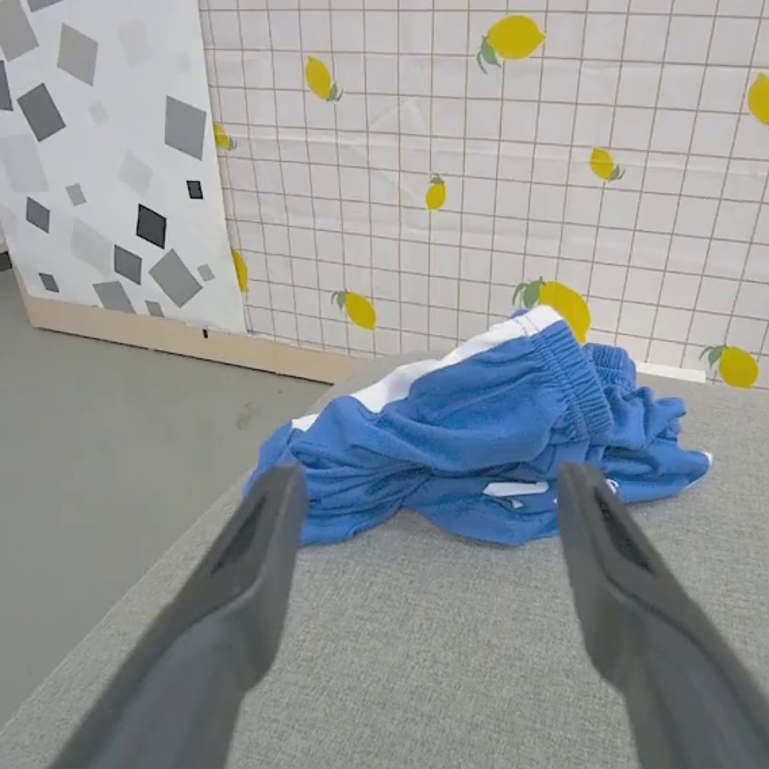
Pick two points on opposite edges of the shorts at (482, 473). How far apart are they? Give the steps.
Physical span ~ 9.8 cm
Endpoints: (443, 357), (506, 545)
Span in pixels = sqrt((506 - 443)**2 + (545 - 357)**2) = 198 px
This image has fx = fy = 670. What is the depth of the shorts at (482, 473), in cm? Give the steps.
Depth = focal length * physical span / span in pixels = 670 * 9.8 / 198 = 33.2 cm
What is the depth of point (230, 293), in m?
1.220
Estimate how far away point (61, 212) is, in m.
1.263
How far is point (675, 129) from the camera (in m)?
0.833
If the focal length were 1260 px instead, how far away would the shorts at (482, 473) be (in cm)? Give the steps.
Depth = focal length * physical span / span in pixels = 1260 * 9.8 / 198 = 62.4 cm
